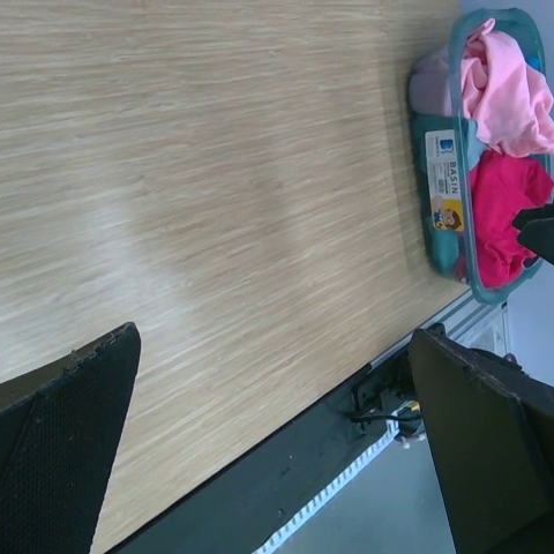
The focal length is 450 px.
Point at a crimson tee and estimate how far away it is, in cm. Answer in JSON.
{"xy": [501, 208], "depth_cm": 59.1}
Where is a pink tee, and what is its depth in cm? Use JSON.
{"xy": [508, 97], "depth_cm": 53.4}
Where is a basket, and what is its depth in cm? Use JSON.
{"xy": [446, 173], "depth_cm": 55.2}
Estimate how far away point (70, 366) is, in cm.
10.7
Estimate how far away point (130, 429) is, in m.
0.378
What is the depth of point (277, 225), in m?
0.459
